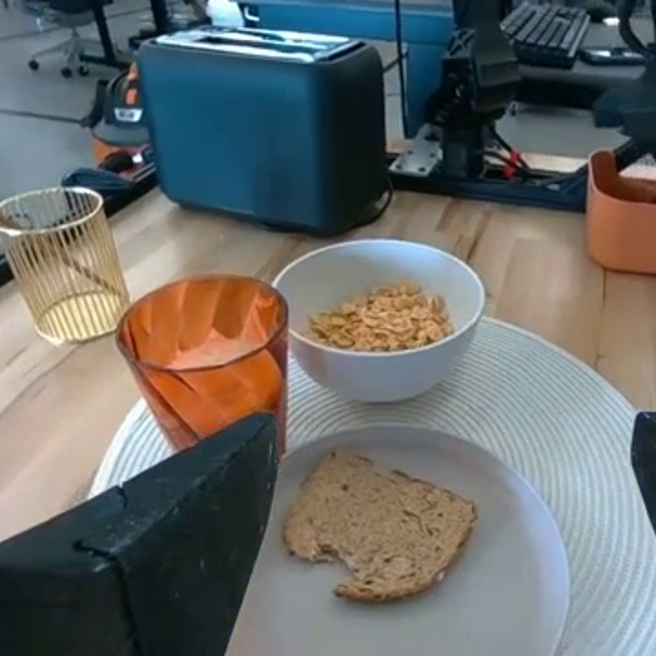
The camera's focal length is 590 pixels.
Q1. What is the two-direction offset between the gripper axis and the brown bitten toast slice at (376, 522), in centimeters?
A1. 2.6 centimeters left / 15.5 centimeters down

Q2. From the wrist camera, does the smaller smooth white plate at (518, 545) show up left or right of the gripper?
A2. right

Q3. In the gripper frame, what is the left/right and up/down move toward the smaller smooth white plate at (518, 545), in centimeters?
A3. 5.2 centimeters right / 16.4 centimeters down

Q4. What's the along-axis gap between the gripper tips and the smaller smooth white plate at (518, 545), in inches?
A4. 6.6 inches

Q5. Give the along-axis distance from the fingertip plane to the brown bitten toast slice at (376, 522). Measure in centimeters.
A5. 17.6 centimeters

